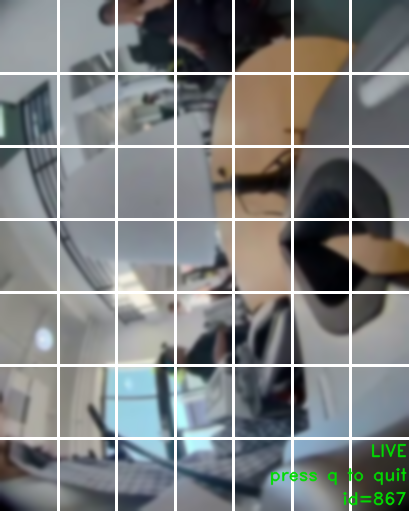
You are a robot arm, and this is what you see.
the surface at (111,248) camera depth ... 0.150 m
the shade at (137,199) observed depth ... 0.123 m
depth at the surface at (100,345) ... 3.529 m
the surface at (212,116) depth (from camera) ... 1.826 m
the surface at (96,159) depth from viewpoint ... 0.122 m
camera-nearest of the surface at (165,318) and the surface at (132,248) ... the surface at (132,248)
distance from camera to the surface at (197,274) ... 5.340 m
